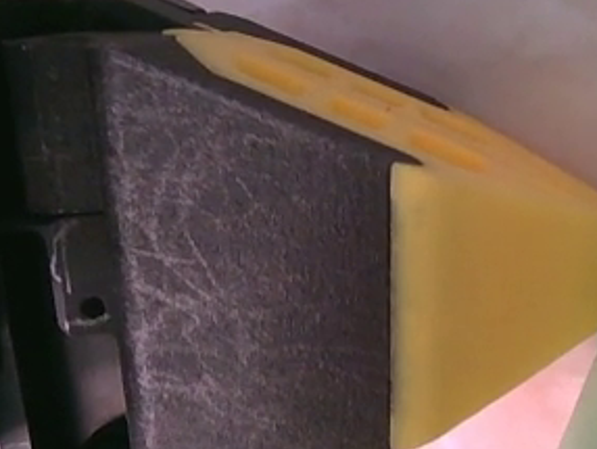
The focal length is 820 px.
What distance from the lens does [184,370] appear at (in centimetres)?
8.2

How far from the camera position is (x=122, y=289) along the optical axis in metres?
0.08

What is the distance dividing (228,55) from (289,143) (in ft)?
0.06

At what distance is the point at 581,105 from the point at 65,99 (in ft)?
0.23

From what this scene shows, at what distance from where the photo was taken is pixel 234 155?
3.10 inches

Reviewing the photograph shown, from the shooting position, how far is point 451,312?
8.1cm

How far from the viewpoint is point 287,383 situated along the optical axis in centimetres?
8.1

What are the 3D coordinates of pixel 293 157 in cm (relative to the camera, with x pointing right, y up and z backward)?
(0.0, 0.6, -7.8)

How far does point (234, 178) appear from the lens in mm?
79

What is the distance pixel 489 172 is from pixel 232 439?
0.04 meters

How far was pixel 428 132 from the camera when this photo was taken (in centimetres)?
9.8

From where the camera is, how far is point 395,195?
0.08 metres

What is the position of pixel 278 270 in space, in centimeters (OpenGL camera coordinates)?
(-0.2, -0.4, -8.0)

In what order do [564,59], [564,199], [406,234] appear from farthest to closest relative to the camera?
1. [564,59]
2. [564,199]
3. [406,234]

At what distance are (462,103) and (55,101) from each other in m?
0.07

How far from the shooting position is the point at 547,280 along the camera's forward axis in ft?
0.30

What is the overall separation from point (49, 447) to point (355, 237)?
5.5 centimetres

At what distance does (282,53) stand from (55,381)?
4.9 centimetres

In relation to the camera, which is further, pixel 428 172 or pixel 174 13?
pixel 174 13

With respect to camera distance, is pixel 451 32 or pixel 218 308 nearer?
pixel 218 308

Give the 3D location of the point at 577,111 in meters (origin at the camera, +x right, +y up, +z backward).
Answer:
(0.041, 0.017, -0.118)

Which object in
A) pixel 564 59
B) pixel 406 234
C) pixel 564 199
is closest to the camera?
pixel 406 234
